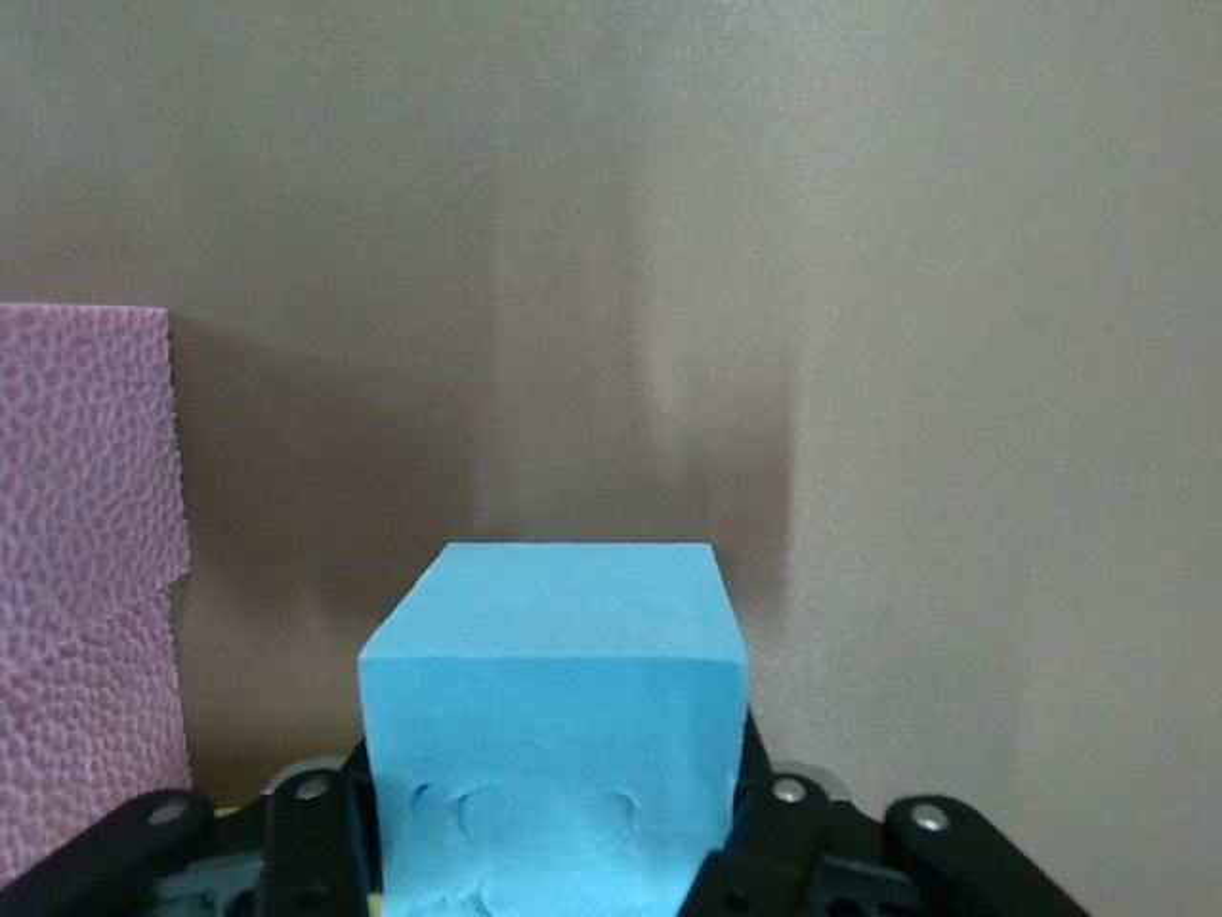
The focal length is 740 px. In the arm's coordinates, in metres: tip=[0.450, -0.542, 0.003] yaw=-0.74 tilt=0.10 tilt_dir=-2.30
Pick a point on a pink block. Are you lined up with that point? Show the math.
Pink block: pixel (90, 472)
Going straight down, the gripper lands at: (570, 746)
Gap right in the picture ~ -0.086 m
Gap up in the picture ~ 0.068 m
Picture right, in the arm's axes = (cos(yaw), sin(yaw)) = (cos(-0.74), sin(-0.74)) = (0.738, -0.674)
Picture up, in the arm's axes = (-sin(yaw), cos(yaw)) = (0.674, 0.738)
Move = gap right * picture right + gap up * picture up = -0.086 * (0.738, -0.674) + 0.068 * (0.674, 0.738) = (-0.018, 0.108) m
Target = tip + move = (0.450, -0.542) + (-0.018, 0.108) = (0.432, -0.434) m
Distance to move = sqrt((-0.018)**2 + 0.108**2) = 0.109 m
Lined up (within 0.02 m)? 0.109 >= 0.02, so no
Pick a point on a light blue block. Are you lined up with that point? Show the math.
Light blue block: pixel (554, 688)
Going straight down, the gripper lands at: (570, 746)
Gap right in the picture ~ 0.002 m
Gap up in the picture ~ 0.038 m
Picture right, in the arm's axes = (cos(yaw), sin(yaw)) = (cos(-0.74), sin(-0.74)) = (0.738, -0.674)
Picture up, in the arm's axes = (-sin(yaw), cos(yaw)) = (0.674, 0.738)
Move = gap right * picture right + gap up * picture up = 0.002 * (0.738, -0.674) + 0.038 * (0.674, 0.738) = (0.027, 0.027) m
Target = tip + move = (0.450, -0.542) + (0.027, 0.027) = (0.477, -0.515) m
Distance to move = sqrt(0.027**2 + 0.027**2) = 0.038 m
Lined up (within 0.02 m)? 0.038 >= 0.02, so no
